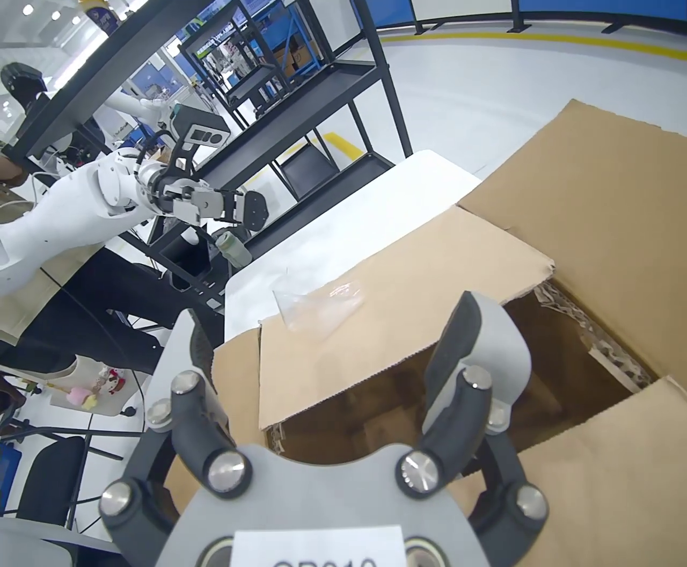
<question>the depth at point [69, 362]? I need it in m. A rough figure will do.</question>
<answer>~0.84 m</answer>
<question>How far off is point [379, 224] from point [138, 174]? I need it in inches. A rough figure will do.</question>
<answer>~16 in</answer>
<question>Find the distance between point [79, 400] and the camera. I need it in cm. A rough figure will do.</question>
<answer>~90 cm</answer>
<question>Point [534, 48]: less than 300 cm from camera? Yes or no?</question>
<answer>Yes</answer>
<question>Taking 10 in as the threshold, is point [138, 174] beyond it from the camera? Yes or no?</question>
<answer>Yes</answer>
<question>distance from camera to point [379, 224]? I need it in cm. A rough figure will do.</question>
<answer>~52 cm</answer>
